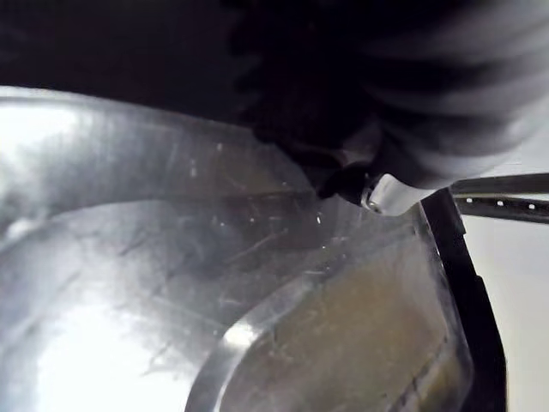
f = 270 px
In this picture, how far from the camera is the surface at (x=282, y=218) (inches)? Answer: roughly 3.7 in
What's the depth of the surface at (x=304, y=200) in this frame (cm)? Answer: roughly 10.0 cm
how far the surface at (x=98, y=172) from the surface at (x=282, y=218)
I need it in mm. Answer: roughly 54 mm
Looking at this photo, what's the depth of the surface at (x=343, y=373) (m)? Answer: roughly 0.101 m
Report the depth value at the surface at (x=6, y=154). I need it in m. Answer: roughly 0.051 m
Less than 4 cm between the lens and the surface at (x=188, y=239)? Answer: nope
